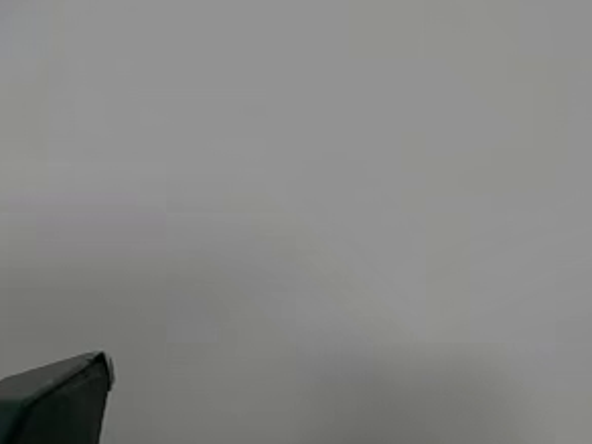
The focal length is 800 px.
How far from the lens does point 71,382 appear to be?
0.088 m

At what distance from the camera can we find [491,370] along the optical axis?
0.181 m

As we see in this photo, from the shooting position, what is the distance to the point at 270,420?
17.2 cm

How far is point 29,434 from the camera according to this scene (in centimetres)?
7.4

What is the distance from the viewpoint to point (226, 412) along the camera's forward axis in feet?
0.565
